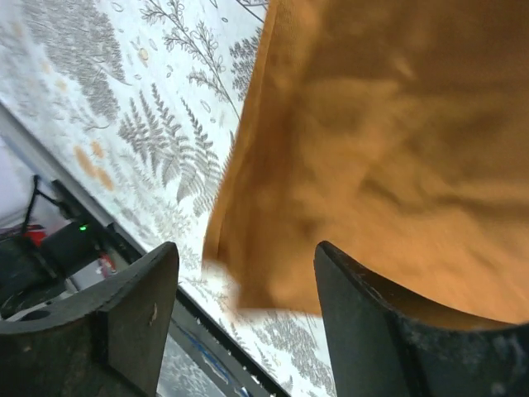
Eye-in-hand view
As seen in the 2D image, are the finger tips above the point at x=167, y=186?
no
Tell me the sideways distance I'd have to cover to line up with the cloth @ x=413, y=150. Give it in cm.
right: 6.5
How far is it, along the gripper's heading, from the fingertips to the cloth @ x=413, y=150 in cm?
2.2
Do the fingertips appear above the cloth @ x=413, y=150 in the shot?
no
